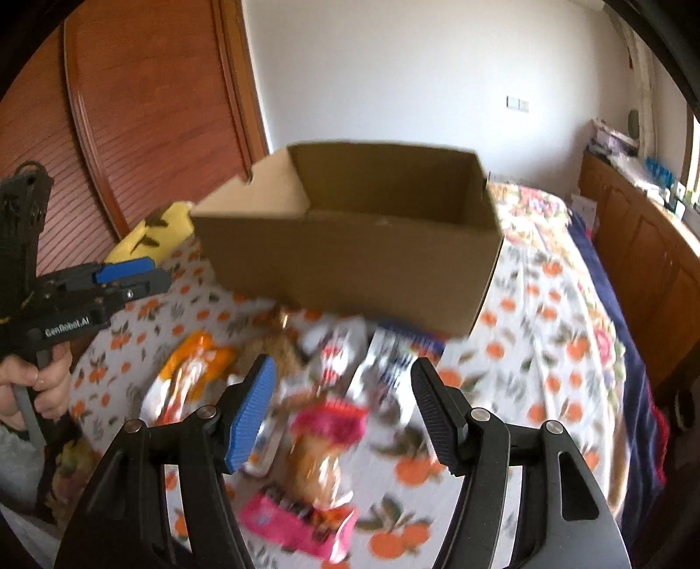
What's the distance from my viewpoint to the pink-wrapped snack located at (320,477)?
145 mm
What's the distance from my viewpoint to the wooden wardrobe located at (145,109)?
537 mm
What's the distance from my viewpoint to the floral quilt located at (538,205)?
904 mm
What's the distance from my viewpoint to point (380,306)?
250 mm
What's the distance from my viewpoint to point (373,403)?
206 mm
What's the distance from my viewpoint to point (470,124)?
1449 mm
